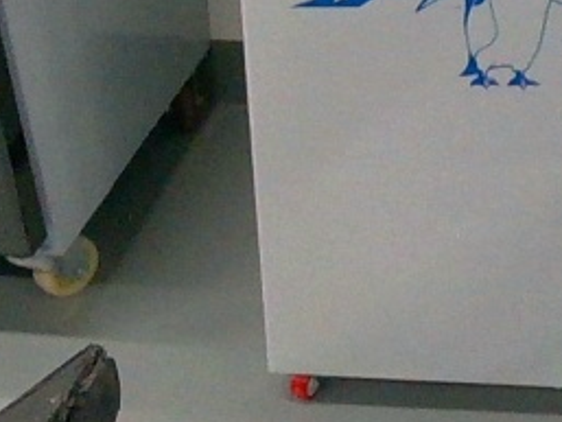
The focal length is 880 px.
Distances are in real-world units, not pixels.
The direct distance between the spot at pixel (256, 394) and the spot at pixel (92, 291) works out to twenty-three centimetres.
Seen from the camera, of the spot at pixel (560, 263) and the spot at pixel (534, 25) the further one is the spot at pixel (560, 263).
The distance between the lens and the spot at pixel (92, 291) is ninety-one centimetres.
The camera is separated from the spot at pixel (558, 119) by fifty-six centimetres.
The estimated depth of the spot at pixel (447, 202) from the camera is sixty-one centimetres.
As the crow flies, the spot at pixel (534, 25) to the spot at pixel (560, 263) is eighteen centimetres.
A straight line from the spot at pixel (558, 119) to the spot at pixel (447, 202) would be ten centimetres long.
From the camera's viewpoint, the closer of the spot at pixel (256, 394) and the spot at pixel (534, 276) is the spot at pixel (534, 276).
